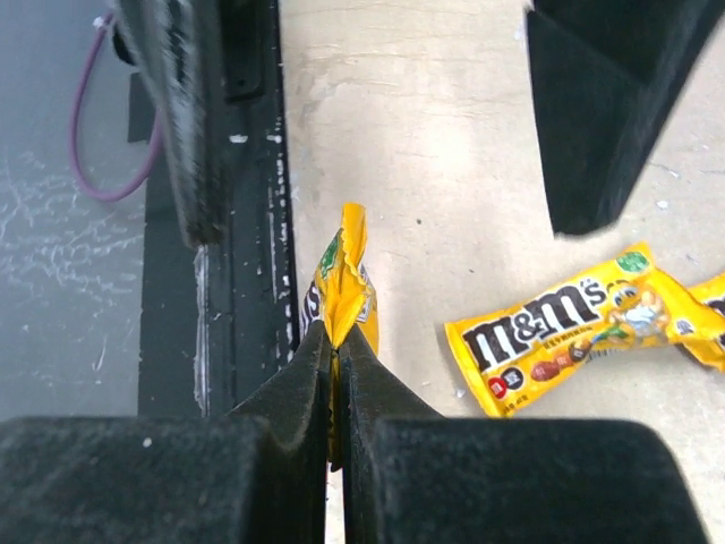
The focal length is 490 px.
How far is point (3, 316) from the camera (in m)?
0.379
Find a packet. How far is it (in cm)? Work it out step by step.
Pixel: (620, 308)
Edge pixels: (462, 371), (683, 288)
Apparent size = sqrt((683 - 462)**2 + (371 - 288)**2) = 236 px
Real size ~ 12.4 cm
Distance from the camera = focal length * real size / apparent size = 490 * 12.4 / 236 = 25.7 cm
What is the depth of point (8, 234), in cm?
39.9
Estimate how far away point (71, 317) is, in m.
0.363
